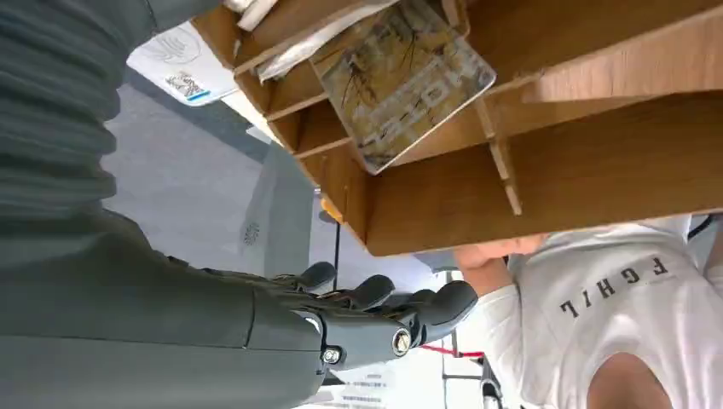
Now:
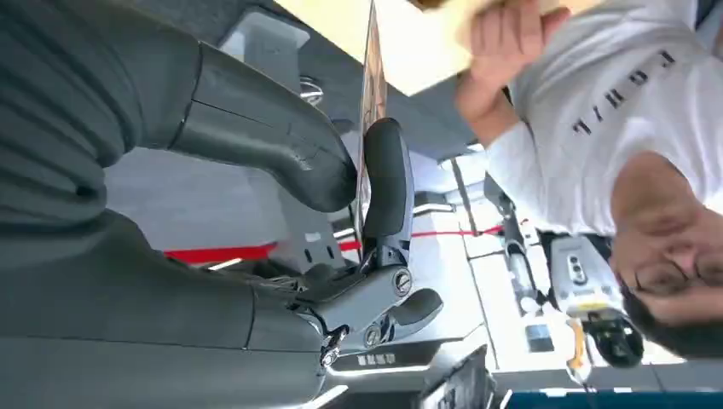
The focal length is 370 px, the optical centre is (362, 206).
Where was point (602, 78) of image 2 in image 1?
[596, 265]
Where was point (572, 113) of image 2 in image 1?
[563, 291]
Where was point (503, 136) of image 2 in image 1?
[492, 294]
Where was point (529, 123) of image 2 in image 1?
[519, 286]
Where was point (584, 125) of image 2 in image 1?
[572, 307]
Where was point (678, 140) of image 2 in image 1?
[663, 351]
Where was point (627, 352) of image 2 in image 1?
out of view
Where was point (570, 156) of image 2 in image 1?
[554, 334]
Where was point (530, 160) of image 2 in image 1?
[514, 326]
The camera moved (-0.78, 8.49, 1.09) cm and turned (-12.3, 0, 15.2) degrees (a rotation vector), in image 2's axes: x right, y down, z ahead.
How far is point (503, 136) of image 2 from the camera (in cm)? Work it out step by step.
Match in image 1: (492, 294)
Lens distortion: small
Corrected for the turn = (492, 294) rotated by (12.3, 0, -15.2) degrees = (498, 178)
Parallax in y = 178 − 136 = 42 px
Pixels from centre = 178 − 206 = -28 px
Depth = (focal length × move down − pixels from centre × move ahead) ÷ parallax = (370 × 8.49 − (-28) × 1.09) ÷ 42 = (3141.3 − (-30.52)) ÷ 42 = 3171.82 ÷ 42 = 75.5 cm
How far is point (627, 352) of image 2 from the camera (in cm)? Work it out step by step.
Match in image 1: out of view, so can't triangulate
Depth ≈ 158.0 cm
